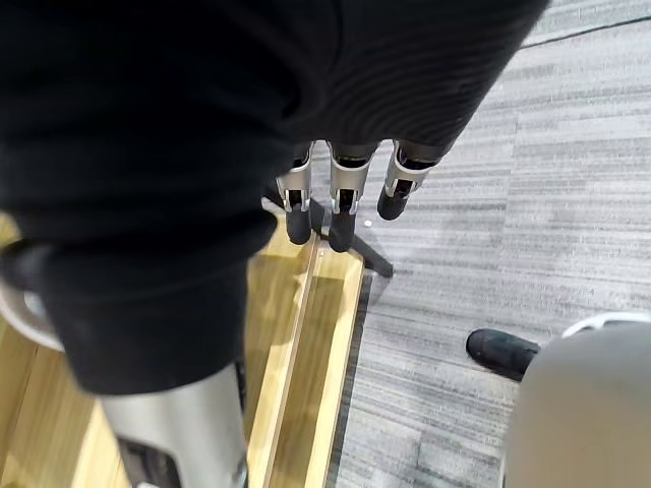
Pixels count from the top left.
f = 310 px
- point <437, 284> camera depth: 54.9 centimetres
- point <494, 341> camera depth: 47.5 centimetres
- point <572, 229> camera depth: 47.8 centimetres
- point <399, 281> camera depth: 58.4 centimetres
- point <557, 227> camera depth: 48.7 centimetres
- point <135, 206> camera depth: 4.1 centimetres
